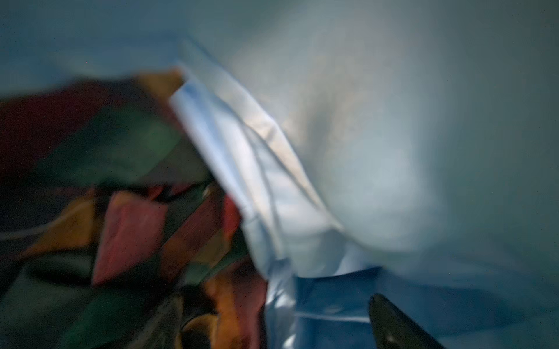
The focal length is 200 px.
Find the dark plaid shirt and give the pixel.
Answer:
(127, 229)

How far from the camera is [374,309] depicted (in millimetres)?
88

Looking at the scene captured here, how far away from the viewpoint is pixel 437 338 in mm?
126

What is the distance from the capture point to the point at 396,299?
0.144 metres

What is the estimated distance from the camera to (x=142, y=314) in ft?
0.354

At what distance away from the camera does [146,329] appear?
0.072 metres
